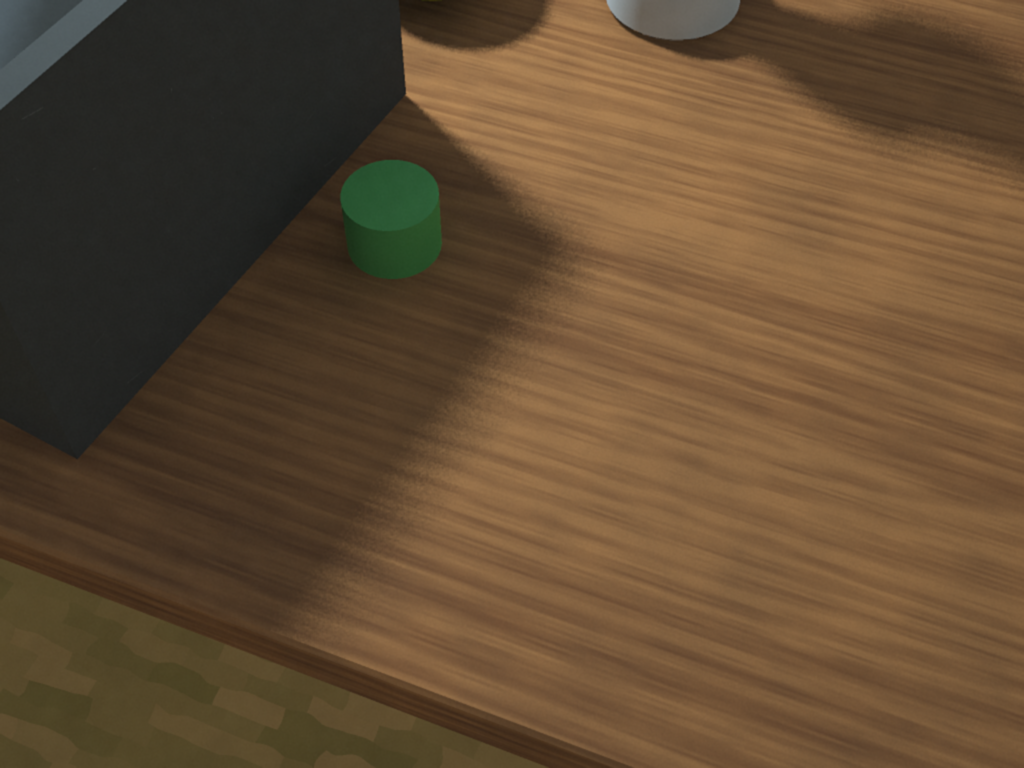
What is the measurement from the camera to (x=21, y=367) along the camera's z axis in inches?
19.85

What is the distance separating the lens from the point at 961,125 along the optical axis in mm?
673

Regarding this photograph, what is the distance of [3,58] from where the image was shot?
630 millimetres

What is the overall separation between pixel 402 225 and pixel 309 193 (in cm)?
7.3

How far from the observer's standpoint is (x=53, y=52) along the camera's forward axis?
1.460 ft

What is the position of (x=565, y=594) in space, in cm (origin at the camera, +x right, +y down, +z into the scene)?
(2.1, 8.3, 51.5)

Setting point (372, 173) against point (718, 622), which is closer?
point (718, 622)

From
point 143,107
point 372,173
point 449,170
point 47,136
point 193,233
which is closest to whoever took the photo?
point 47,136

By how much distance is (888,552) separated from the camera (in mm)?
526

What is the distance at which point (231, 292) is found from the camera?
1.987 feet

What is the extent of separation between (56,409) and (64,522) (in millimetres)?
47

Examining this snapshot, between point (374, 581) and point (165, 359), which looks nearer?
point (374, 581)

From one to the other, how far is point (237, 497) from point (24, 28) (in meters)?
0.269

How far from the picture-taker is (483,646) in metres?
0.502

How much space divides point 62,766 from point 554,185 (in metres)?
0.733

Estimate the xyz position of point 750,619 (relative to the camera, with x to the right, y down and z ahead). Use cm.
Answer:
(9.3, 9.1, 50.9)

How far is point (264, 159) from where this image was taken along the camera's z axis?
586mm

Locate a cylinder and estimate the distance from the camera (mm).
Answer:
(392, 218), 589 mm
